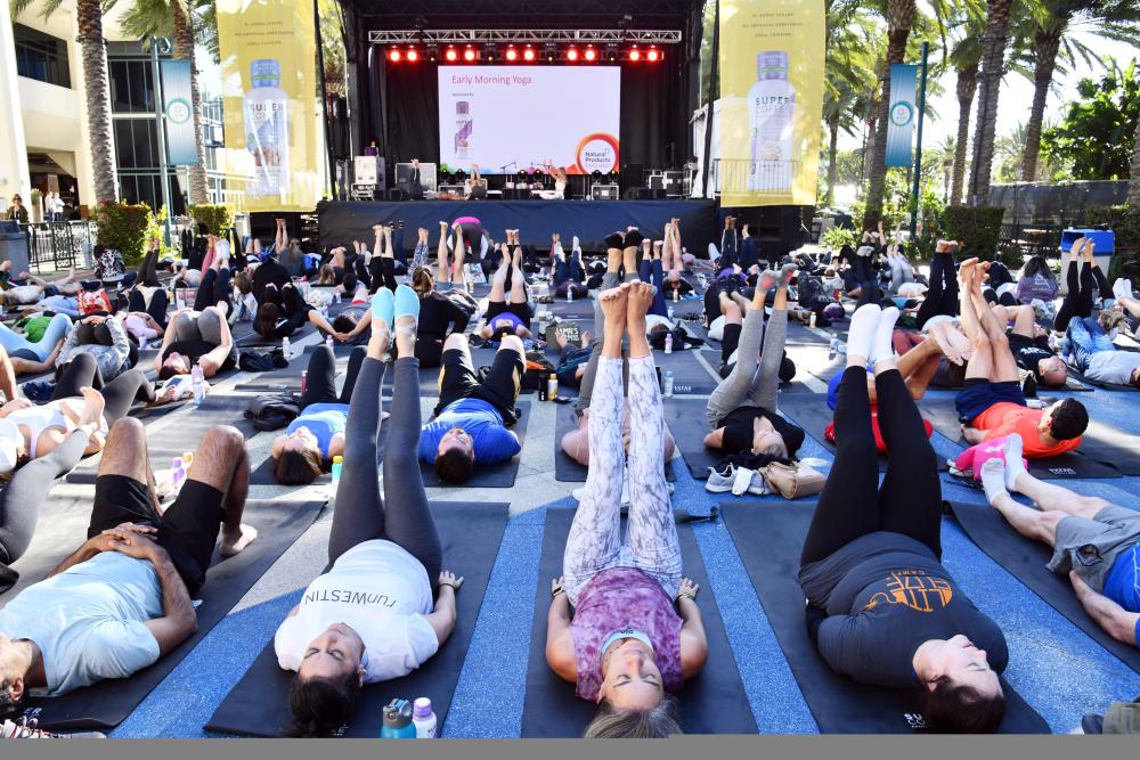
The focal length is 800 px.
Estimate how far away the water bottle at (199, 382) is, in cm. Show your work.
Endpoints: (197, 365), (200, 403)
Actual size ≈ 30.6 cm
Apparent size = √((200 - 197)² + (403 - 365)²) = 38 px
Depth = focal length × actual size / apparent size = 800 × 30.6 / 38 = 644.2 cm
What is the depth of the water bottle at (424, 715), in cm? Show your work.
Endpoints: (423, 697), (425, 738)
Actual size ≈ 12.1 cm
Apparent size = √((425 - 423)² + (738 - 697)²) = 41 px
Depth = focal length × actual size / apparent size = 800 × 12.1 / 41 = 236.1 cm
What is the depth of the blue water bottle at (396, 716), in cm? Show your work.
Endpoints: (398, 698), (398, 738)
Actual size ≈ 11.5 cm
Apparent size = 738 - 698 = 40 px
Depth = focal length × actual size / apparent size = 800 × 11.5 / 40 = 230.0 cm
